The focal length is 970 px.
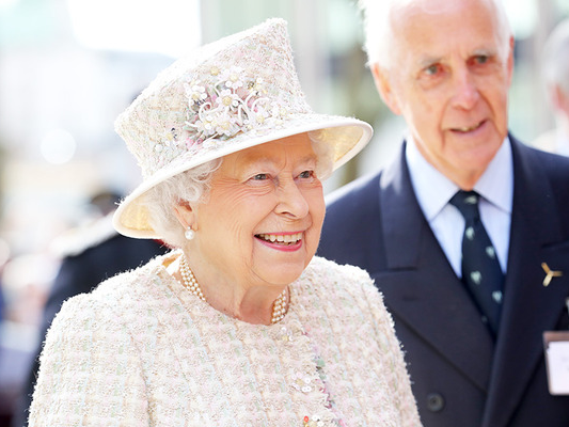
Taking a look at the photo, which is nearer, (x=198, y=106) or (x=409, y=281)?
(x=198, y=106)

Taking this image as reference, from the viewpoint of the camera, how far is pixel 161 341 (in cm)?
236

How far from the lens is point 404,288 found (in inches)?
130

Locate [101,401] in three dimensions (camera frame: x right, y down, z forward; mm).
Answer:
(-416, 429, 2217)

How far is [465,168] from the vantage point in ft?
10.9

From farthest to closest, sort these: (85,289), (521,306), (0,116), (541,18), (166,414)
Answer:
(0,116) → (541,18) → (85,289) → (521,306) → (166,414)

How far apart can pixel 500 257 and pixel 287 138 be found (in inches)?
48.0

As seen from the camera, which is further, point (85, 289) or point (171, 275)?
point (85, 289)

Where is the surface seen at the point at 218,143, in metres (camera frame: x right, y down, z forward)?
(-0.15, -0.16, 2.27)

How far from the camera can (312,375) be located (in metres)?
2.52

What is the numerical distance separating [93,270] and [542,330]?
2203mm

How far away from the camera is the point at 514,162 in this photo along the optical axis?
345 centimetres

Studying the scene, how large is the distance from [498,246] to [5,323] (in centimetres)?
630

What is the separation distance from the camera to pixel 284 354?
8.26 feet

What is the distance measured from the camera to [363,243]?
134 inches

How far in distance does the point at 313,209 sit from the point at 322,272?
41 centimetres

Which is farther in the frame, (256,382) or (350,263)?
(350,263)

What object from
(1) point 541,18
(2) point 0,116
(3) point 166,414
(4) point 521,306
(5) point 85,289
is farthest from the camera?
(2) point 0,116

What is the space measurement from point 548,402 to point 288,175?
1346 mm

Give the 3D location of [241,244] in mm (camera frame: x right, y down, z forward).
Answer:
(-104, 76, 2362)

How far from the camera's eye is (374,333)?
2.73 m

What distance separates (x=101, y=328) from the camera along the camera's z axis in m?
2.30

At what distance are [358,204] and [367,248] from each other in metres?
0.18
